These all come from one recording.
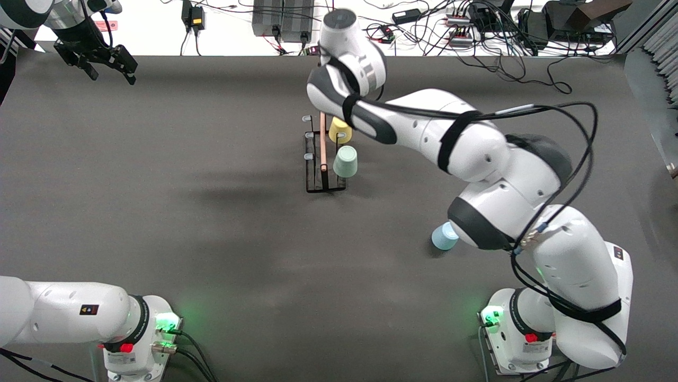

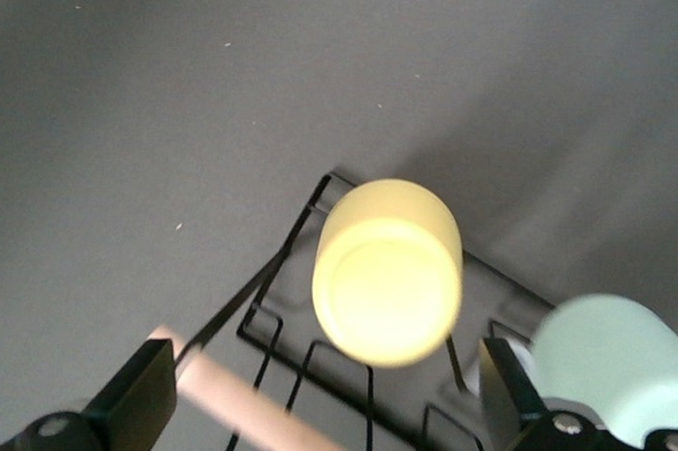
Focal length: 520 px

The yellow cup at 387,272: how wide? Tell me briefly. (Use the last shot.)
Looks like 5.7 cm.
